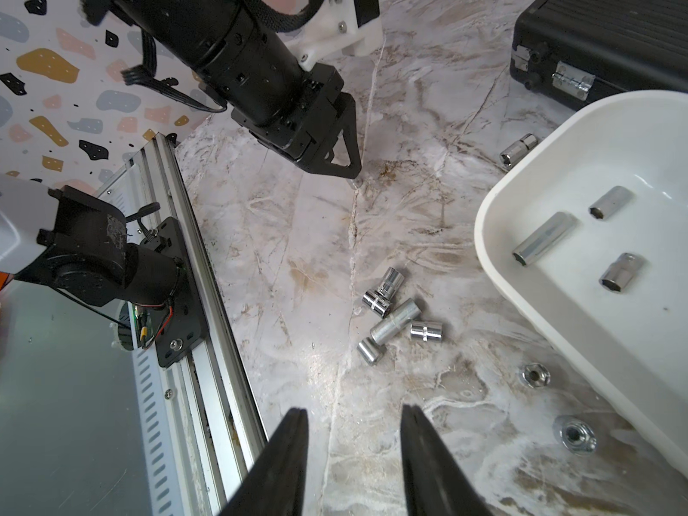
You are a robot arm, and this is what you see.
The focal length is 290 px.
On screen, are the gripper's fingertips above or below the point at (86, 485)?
above
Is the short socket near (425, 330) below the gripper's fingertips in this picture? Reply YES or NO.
NO
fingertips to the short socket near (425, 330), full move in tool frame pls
right: 2.3 inches; down: 2.8 inches; forward: 5.1 inches
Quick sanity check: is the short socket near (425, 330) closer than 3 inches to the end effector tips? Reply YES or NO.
NO
